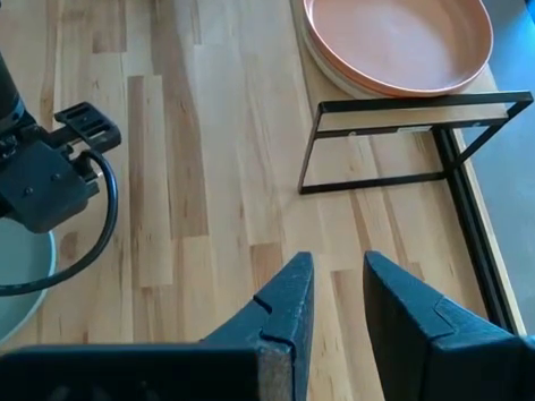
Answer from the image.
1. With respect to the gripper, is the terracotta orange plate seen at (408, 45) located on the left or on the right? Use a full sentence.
The terracotta orange plate seen at (408, 45) lies to the gripper's right.
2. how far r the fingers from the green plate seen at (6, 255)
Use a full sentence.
The green plate seen at (6, 255) lies roughly 0.439 m from the fingertips.
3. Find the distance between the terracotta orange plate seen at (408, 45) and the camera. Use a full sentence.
The distance between the camera and the terracotta orange plate seen at (408, 45) comes out to 0.377 m.
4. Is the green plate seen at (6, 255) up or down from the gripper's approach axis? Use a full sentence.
For pointing at the green plate seen at (6, 255), the required vertical shift in the tool frame is down.
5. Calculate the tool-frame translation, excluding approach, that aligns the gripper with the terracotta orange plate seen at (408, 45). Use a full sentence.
To center the terracotta orange plate seen at (408, 45) on the tool axis, the gripper moves 0.094 m right and 0.076 m up.
